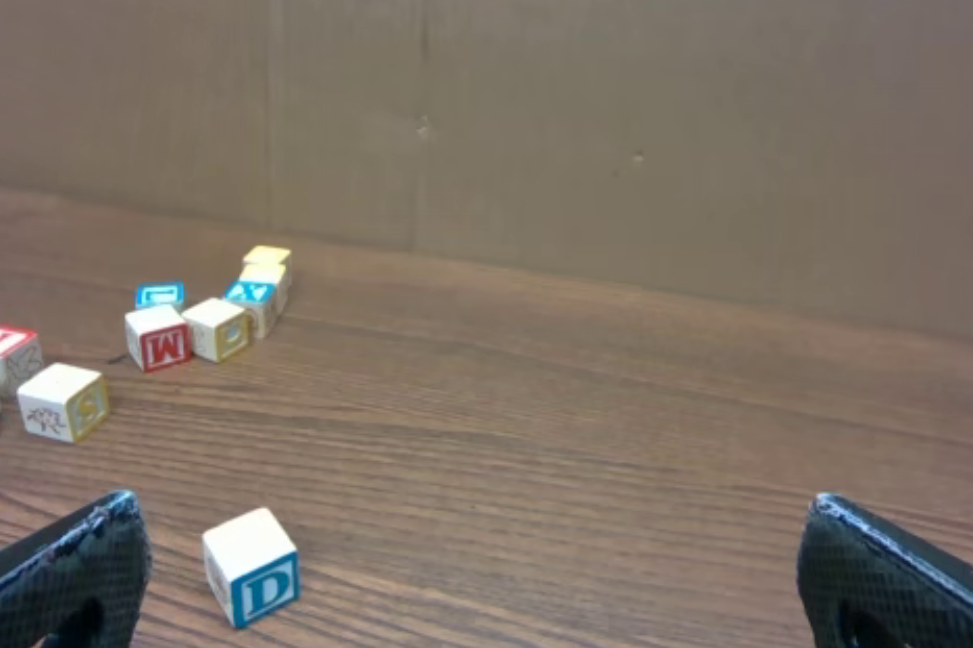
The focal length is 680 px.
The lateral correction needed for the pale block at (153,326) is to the left.
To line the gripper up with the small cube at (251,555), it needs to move 9.0 cm to the left.
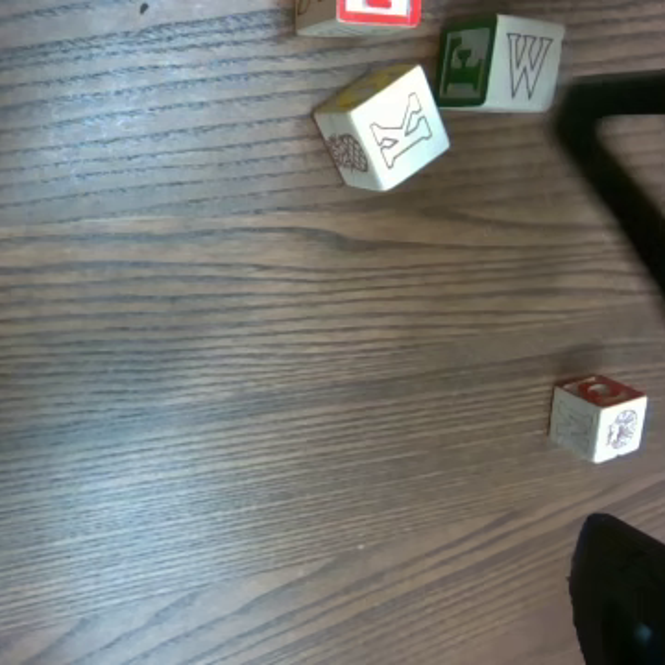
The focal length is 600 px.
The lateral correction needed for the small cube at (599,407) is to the right.
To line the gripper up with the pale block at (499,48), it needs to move 8.5 cm to the right.
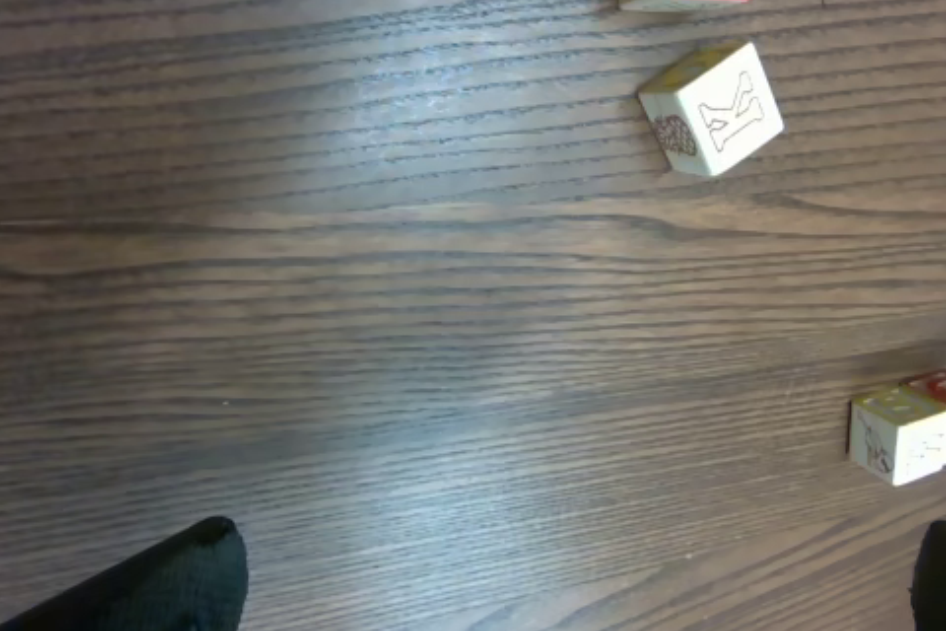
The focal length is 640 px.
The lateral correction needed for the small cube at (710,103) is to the right.
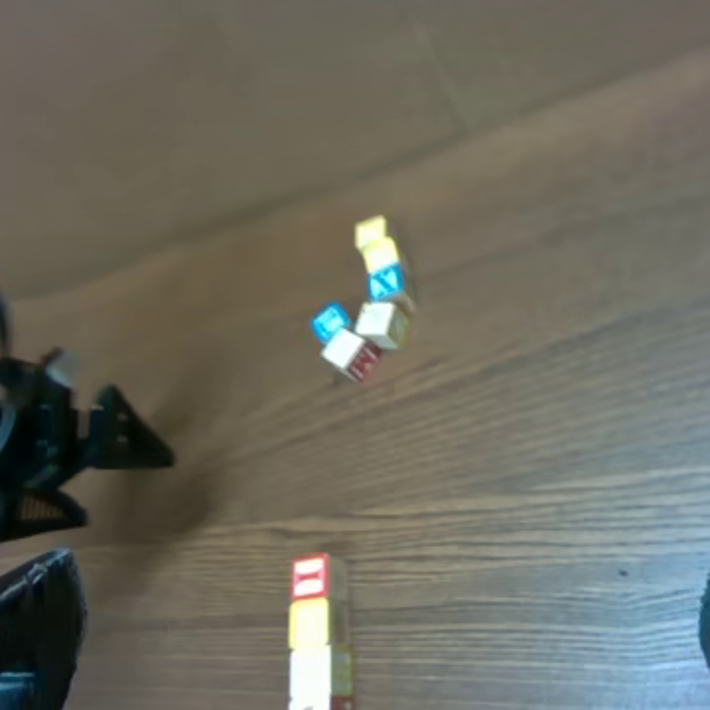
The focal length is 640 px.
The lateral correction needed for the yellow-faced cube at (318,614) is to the left.
